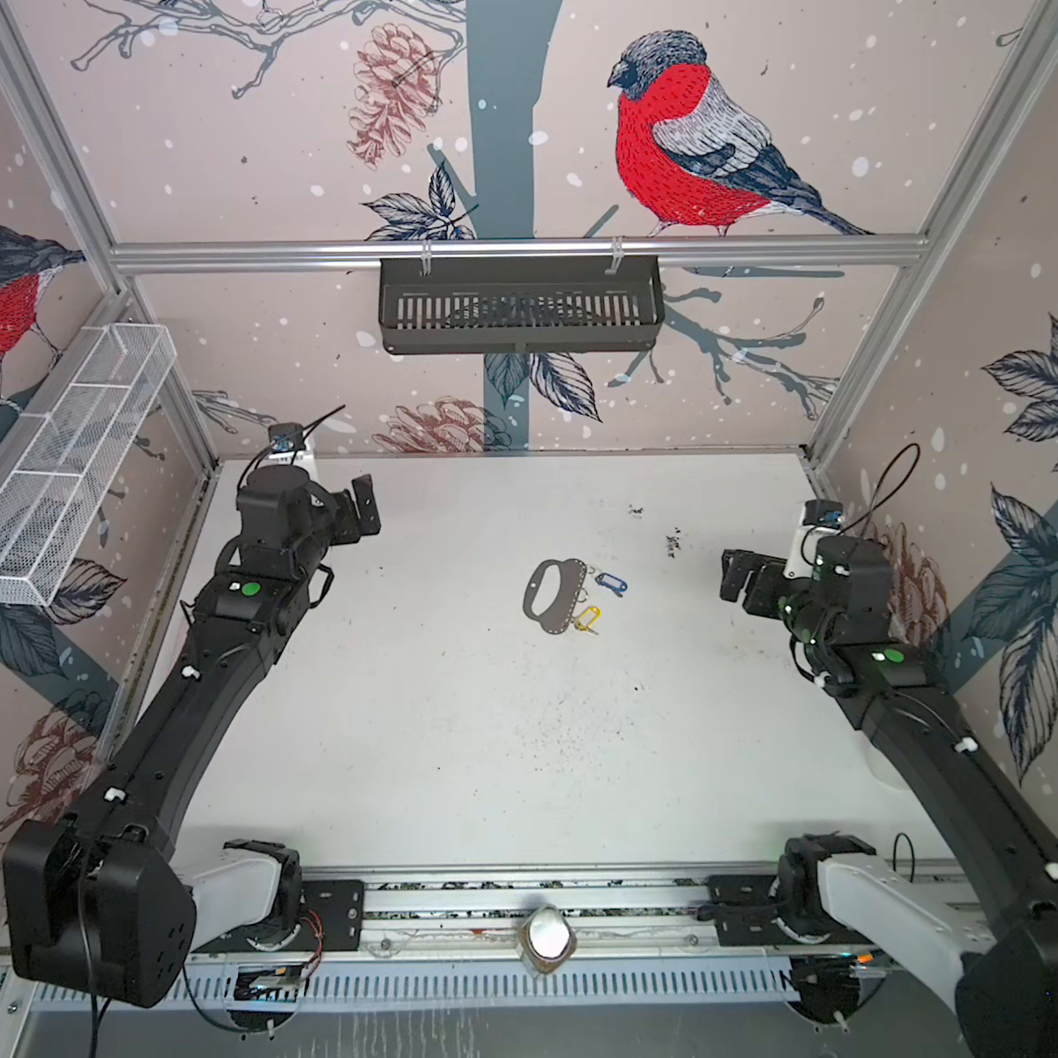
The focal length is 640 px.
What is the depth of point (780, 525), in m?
1.141
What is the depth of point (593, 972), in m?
0.715
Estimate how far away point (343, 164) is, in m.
0.896
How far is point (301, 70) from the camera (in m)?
0.822
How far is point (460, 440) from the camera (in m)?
1.280
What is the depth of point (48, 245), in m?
0.869
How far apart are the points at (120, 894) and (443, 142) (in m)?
0.906
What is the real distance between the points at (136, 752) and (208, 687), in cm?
6.5
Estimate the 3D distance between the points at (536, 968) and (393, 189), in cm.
98.9
